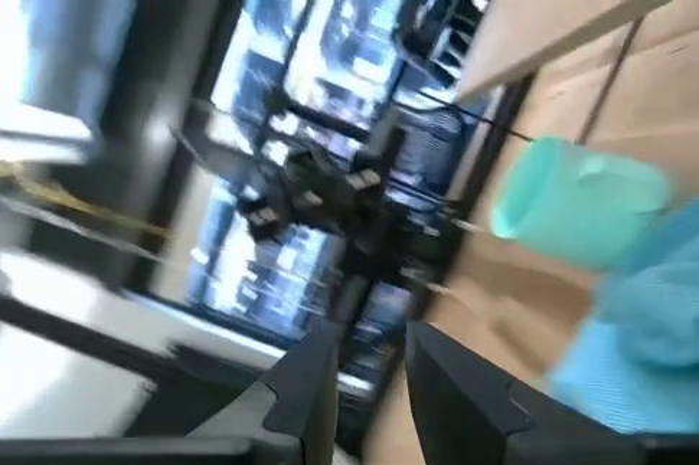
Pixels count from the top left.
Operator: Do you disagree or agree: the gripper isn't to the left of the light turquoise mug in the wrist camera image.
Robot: disagree
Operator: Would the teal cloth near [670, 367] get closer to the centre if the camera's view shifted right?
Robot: yes
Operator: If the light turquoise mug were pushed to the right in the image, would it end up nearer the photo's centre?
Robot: no
